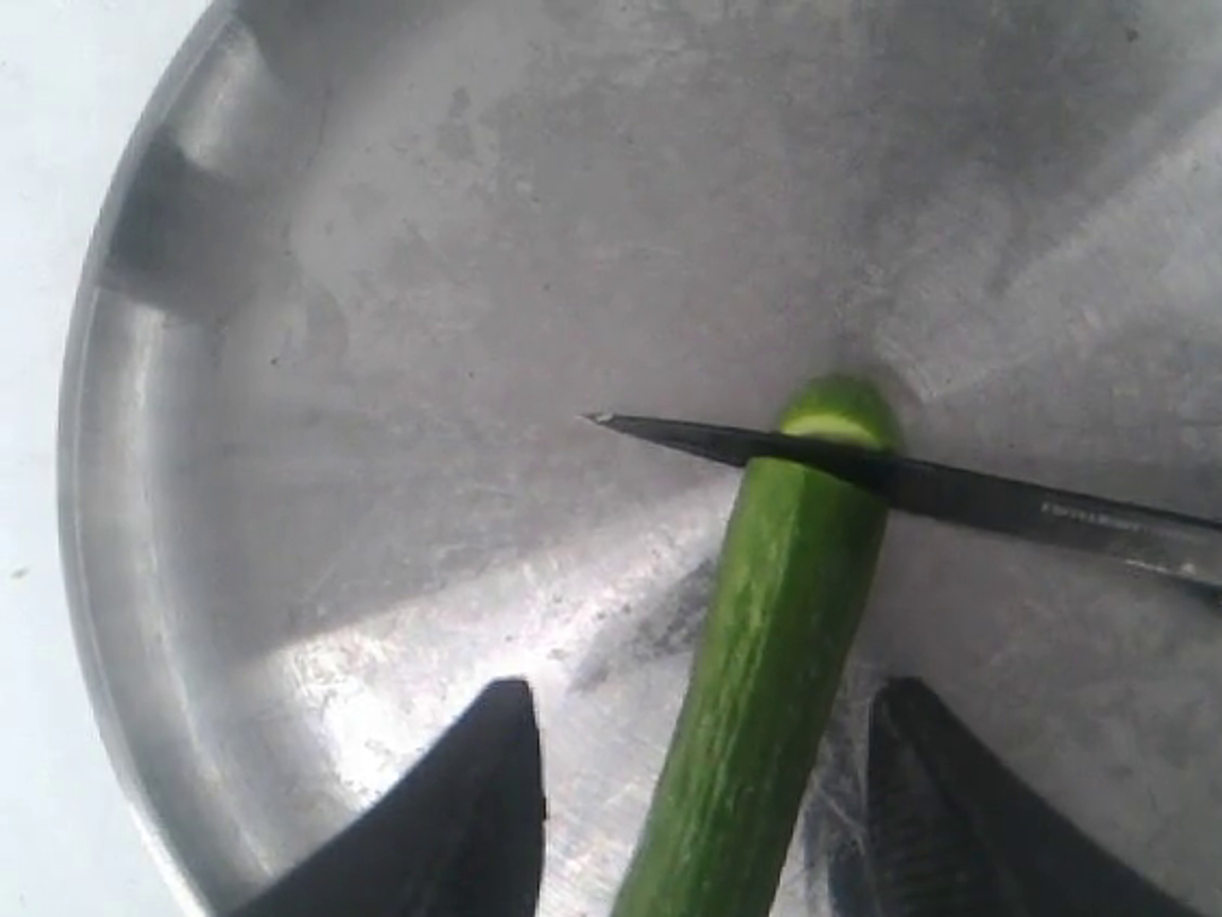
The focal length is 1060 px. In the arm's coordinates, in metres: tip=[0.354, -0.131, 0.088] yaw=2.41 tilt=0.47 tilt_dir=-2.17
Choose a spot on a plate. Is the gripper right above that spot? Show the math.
Plate: at (412, 233)
Going straight down, the gripper lands at: (721, 698)
Offset right in the picture ≈ -0.056 m
Offset up in the picture ≈ 0.082 m
Picture right, in the arm's axes = (cos(yaw), sin(yaw)) = (cos(2.41), sin(2.41)) = (-0.744, 0.668)
Picture up, in the arm's axes = (-sin(yaw), cos(yaw)) = (-0.668, -0.744)
Move = offset right × picture right + offset up × picture up = -0.056 × (-0.744, 0.668) + 0.082 × (-0.668, -0.744) = (-0.013, -0.098) m
New position = tip + move = (0.354, -0.131) + (-0.013, -0.098) = (0.341, -0.229) m
Length of the move = √((-0.013)² + (-0.098)²) = 0.099 m
Lined up (within 0.02 m)? 0.099 ≥ 0.02, so no
